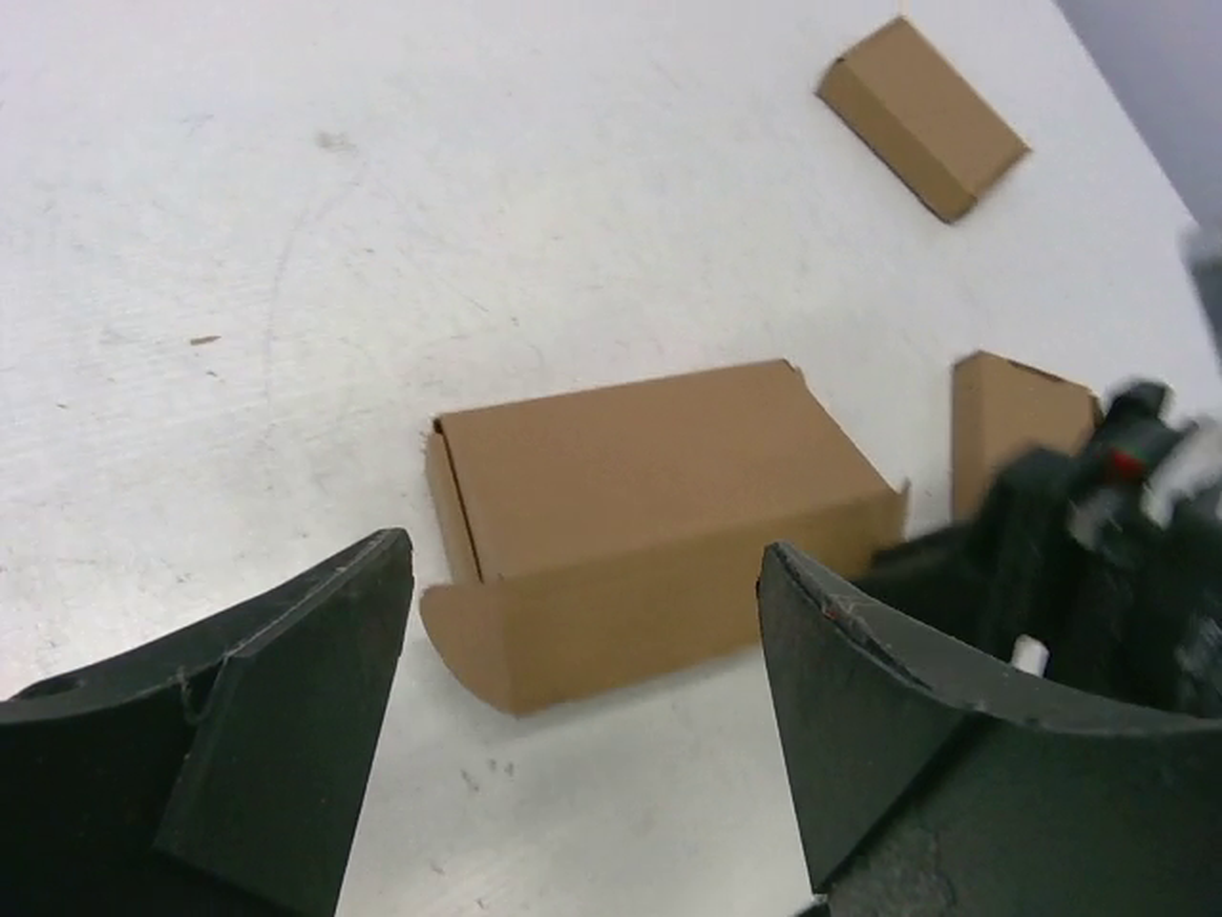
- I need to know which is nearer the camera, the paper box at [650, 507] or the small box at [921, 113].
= paper box
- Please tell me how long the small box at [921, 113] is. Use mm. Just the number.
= 131
